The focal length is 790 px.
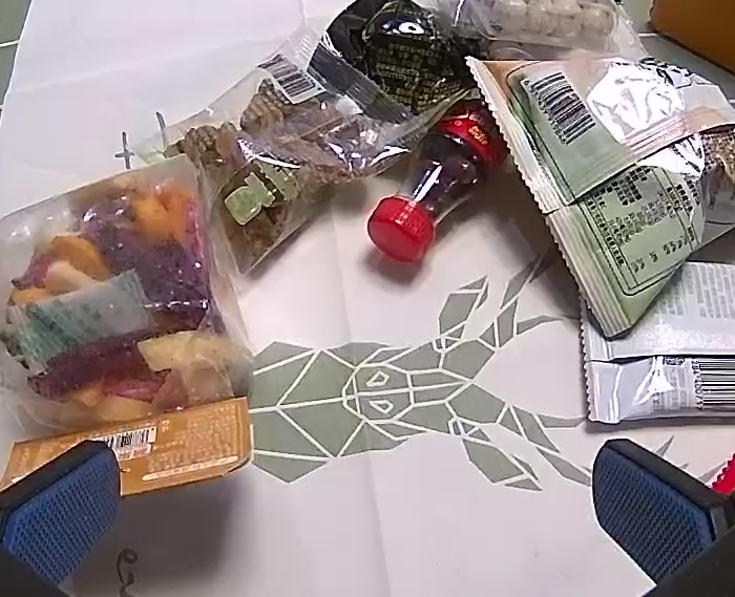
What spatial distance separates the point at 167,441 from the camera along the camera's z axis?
0.192 meters

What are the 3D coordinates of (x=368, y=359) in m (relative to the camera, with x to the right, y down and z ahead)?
(0.000, 0.020, 0.254)

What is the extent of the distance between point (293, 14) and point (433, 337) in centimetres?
17.9

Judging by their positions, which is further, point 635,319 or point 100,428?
point 635,319

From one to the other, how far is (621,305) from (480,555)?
91mm

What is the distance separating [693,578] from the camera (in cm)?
7.7

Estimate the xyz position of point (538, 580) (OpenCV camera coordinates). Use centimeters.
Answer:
(5.0, 8.3, 21.5)

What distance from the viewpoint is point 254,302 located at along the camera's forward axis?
266 millimetres

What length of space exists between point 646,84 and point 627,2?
0.136 m

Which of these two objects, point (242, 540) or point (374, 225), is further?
point (374, 225)

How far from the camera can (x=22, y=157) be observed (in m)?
0.304

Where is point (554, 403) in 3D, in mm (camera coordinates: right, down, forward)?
(60, 34, 245)

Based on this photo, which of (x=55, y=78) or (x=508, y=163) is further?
(x=55, y=78)

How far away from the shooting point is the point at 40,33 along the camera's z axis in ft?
1.139

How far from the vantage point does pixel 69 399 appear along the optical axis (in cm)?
20.1

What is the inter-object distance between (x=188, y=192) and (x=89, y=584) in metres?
0.123

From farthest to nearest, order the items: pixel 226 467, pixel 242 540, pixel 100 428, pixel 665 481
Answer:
pixel 242 540 > pixel 100 428 > pixel 226 467 > pixel 665 481

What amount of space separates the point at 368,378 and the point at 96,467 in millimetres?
128

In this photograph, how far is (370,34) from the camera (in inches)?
11.72

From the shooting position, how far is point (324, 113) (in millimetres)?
276

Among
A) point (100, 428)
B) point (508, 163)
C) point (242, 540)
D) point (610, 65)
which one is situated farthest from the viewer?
point (508, 163)

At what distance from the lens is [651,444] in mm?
236

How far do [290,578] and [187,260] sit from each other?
0.097 metres
